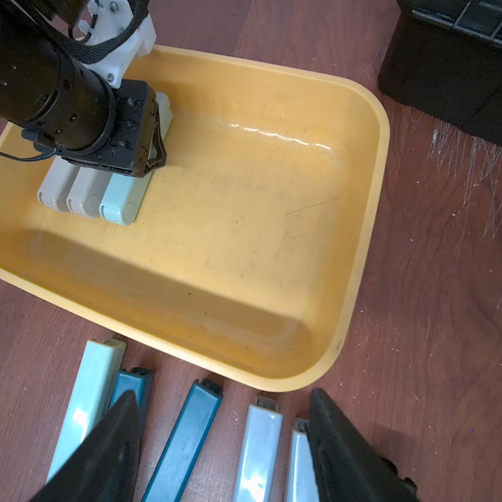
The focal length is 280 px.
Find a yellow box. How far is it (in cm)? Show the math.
Pixel: (376, 175)
Edge pixels: (130, 337), (237, 58)
Span in pixels = sqrt((237 - 130)**2 + (337 - 58)**2) = 299 px
Physical span ~ 24.9 cm
Distance = focal length * physical span / span in pixels = 280 * 24.9 / 299 = 23.3 cm
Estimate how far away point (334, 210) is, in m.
0.29
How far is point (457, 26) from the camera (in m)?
0.21
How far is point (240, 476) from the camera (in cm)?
21.2
